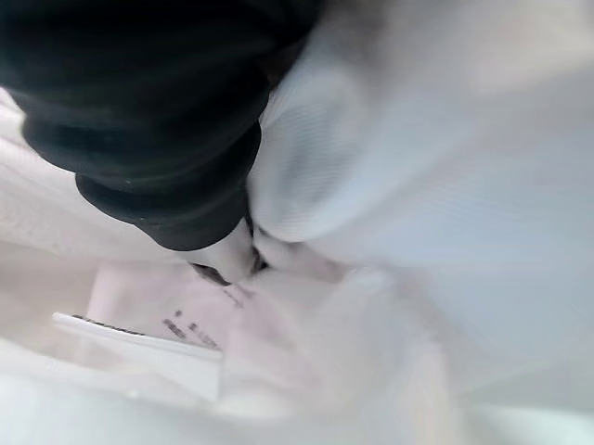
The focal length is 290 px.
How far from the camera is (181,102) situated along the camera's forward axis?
70 mm

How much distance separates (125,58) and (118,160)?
0.090 ft

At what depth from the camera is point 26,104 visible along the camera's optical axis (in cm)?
6.7

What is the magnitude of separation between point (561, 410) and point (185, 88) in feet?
0.695

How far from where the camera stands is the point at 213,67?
0.069 meters

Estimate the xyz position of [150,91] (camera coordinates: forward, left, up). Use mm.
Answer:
(65, 29, 32)

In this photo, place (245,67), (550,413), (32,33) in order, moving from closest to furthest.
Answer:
(32,33) < (245,67) < (550,413)

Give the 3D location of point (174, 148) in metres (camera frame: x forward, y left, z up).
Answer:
(0.076, 0.028, 0.023)

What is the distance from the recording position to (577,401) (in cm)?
13.6

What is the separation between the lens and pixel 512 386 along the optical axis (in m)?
0.142

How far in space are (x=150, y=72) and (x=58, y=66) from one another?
0.054ft

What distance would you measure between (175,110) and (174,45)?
0.047ft

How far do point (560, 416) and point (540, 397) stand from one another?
0.017 m

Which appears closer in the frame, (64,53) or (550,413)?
(64,53)

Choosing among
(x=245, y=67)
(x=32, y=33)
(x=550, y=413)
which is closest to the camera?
(x=32, y=33)

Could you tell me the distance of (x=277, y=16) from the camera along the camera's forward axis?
69mm

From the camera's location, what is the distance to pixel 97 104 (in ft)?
0.210

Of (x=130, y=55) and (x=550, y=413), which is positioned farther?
(x=550, y=413)

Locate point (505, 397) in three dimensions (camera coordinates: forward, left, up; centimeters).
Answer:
(14.6, -11.1, -8.0)

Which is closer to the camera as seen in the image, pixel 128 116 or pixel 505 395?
pixel 128 116

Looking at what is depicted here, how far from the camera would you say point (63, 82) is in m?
0.058

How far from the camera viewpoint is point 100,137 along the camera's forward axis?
0.075 metres
